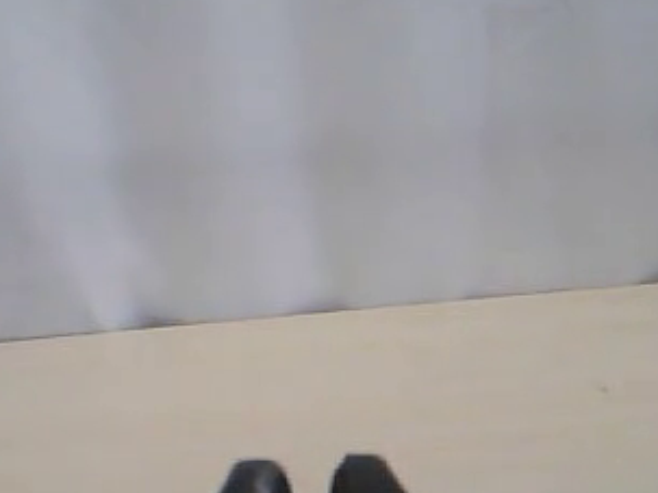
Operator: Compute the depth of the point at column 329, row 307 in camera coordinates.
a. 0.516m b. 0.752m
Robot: b. 0.752m
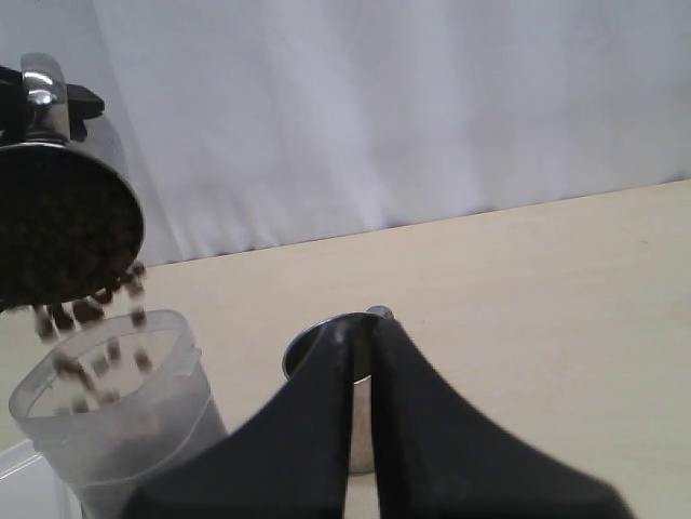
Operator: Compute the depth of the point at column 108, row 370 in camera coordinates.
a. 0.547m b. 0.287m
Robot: b. 0.287m
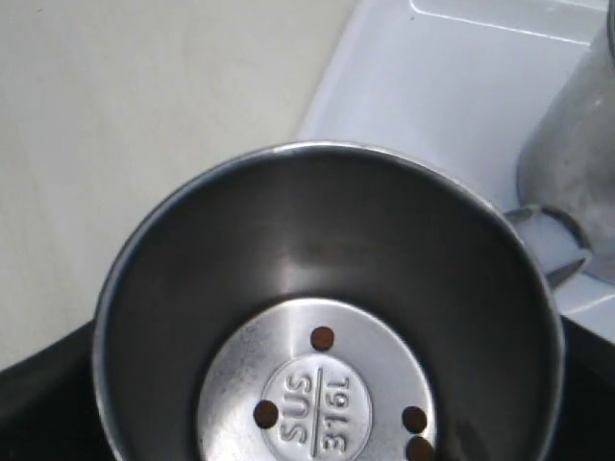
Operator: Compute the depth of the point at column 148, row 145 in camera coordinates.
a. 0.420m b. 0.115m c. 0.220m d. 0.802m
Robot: c. 0.220m
